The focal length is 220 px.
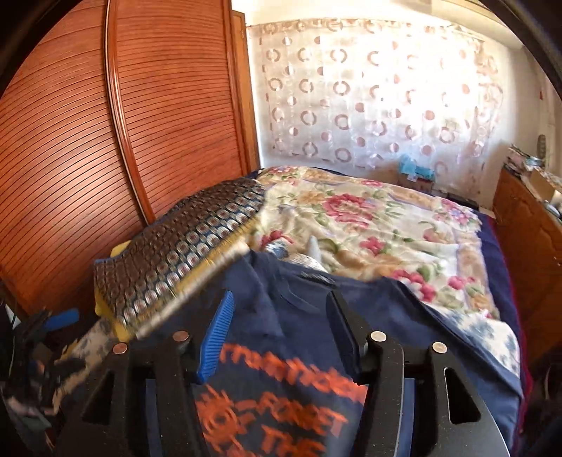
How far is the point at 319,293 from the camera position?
0.970 ft

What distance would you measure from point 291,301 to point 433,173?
1.785 metres

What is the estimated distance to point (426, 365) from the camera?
0.058 metres

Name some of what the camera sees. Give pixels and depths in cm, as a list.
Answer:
- floral cover (369, 225): 81.1 cm

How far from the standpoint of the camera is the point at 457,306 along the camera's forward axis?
0.482 m

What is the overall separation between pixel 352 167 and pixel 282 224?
4.393 feet

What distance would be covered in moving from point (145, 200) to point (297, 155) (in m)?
1.596

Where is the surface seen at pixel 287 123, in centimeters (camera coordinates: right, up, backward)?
(6.7, 112.2, -189.4)

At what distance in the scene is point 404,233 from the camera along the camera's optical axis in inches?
30.60

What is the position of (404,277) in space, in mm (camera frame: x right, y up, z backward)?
(371, -106, -584)

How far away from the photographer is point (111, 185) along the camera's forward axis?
2.148 feet

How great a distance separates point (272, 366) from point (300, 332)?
55 millimetres

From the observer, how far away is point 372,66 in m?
1.240

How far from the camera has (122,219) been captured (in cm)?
73.8

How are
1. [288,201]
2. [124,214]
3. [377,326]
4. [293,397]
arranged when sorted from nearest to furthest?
[293,397] < [377,326] < [124,214] < [288,201]

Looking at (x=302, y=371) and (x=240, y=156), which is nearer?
(x=302, y=371)

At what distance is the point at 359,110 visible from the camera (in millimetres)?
1527

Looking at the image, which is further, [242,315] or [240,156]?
[240,156]
